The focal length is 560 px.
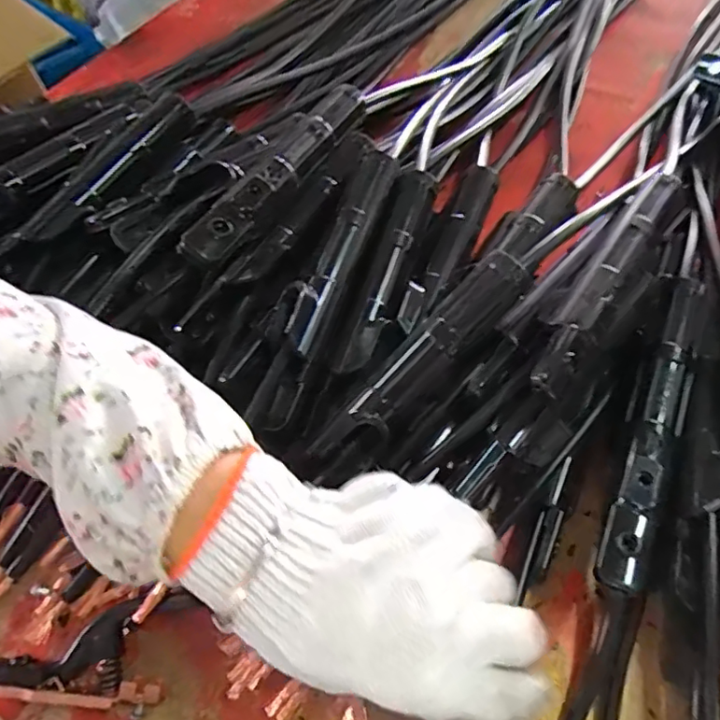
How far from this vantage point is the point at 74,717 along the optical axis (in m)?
0.313

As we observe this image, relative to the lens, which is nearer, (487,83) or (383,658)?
(383,658)

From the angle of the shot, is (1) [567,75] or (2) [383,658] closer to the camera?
(2) [383,658]

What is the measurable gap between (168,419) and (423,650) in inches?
5.30

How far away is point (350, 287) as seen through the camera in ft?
1.124

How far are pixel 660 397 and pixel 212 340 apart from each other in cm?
26.6

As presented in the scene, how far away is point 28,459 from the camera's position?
228mm

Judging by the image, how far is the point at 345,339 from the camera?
0.331m

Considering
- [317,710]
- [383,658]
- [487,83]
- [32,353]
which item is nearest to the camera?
[383,658]

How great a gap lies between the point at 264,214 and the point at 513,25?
0.415 m

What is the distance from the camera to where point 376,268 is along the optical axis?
35.2 cm

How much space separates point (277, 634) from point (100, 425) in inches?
4.04

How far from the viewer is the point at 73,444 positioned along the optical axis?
21.3 centimetres

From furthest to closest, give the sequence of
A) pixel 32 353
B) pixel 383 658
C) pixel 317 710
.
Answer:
pixel 317 710 > pixel 32 353 > pixel 383 658

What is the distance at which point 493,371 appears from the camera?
301mm

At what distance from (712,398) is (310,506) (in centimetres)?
24.2

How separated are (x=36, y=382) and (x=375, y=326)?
176 mm

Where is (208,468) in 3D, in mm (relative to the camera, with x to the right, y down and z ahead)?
(-58, 42, 219)

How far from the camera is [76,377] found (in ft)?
0.732

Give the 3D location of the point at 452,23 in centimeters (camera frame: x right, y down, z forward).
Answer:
(10.5, -37.8, 62.6)

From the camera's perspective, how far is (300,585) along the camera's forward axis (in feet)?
0.681

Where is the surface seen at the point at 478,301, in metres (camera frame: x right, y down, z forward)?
(0.066, -0.032, 0.302)

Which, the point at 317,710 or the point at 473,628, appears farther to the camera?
the point at 317,710
